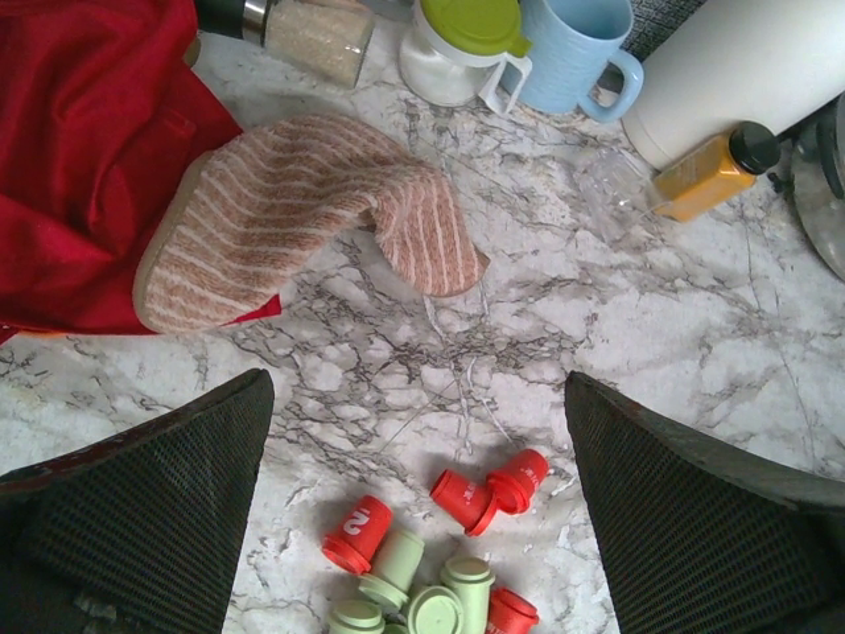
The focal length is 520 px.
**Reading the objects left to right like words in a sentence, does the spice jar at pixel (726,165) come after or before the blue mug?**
after

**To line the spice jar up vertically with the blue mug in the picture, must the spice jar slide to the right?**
no

